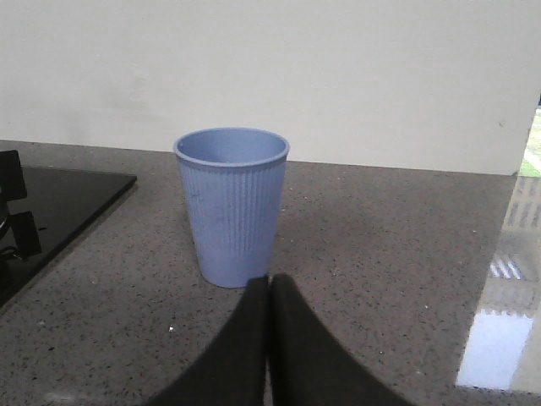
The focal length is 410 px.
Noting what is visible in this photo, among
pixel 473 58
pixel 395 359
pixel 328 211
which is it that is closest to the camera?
pixel 395 359

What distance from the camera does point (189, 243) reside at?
0.37m

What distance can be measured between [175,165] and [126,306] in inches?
10.53

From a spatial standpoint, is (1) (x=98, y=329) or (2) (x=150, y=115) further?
(2) (x=150, y=115)

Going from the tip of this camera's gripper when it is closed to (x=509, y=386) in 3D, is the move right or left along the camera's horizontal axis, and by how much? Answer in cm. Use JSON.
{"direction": "right", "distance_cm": 13.7}

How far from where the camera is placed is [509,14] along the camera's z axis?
17.89 inches

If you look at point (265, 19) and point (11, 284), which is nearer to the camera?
point (11, 284)

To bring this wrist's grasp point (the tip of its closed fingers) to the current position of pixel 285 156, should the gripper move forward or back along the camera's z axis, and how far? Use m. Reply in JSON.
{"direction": "forward", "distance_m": 0.161}

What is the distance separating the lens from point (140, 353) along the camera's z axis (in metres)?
0.26

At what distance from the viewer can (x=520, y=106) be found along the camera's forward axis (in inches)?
19.46

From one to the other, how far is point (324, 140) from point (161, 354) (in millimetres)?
364

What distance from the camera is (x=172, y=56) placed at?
53.4 cm

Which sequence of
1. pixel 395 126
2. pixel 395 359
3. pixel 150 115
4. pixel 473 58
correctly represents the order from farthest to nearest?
pixel 150 115
pixel 395 126
pixel 473 58
pixel 395 359

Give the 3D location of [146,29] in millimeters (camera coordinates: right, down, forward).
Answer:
(-160, -207, 523)

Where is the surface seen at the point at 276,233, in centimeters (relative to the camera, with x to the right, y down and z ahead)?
(0.3, 3.7, 39.2)

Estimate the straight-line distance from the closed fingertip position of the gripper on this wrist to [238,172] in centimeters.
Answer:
15.0

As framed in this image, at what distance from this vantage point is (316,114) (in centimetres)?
53.7

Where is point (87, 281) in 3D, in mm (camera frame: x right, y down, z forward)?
(-143, 67, 321)

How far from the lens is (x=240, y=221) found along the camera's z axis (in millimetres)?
279

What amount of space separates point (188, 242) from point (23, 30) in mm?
390

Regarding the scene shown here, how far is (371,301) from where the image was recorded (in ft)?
1.01

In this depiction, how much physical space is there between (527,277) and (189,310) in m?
0.27

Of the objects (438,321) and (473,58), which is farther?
(473,58)

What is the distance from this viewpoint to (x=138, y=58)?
1.768 ft

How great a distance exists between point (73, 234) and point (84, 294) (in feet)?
0.28

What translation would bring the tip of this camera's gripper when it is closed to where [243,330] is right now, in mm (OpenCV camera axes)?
(-7, -4, -33)

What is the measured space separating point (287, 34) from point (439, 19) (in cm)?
17.5
